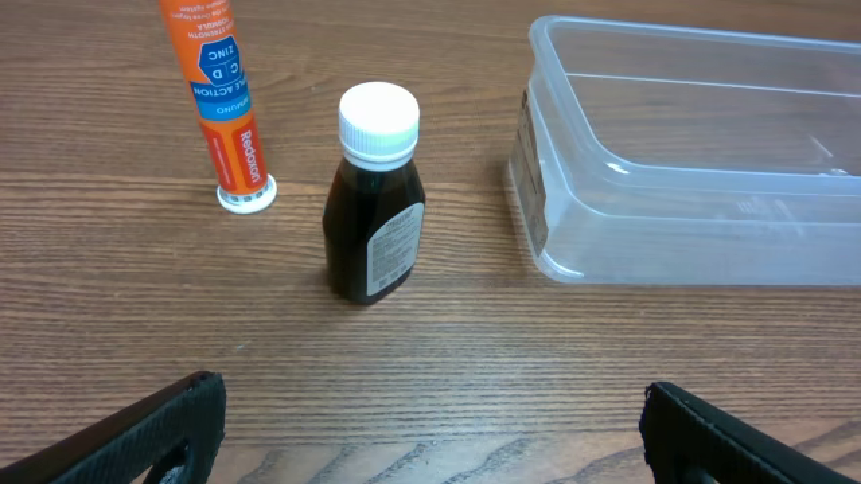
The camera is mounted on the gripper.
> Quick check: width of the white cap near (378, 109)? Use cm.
3 cm
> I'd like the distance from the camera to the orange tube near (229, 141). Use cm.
22 cm
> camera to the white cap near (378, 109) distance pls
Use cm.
16 cm
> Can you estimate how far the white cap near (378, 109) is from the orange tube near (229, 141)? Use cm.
11 cm
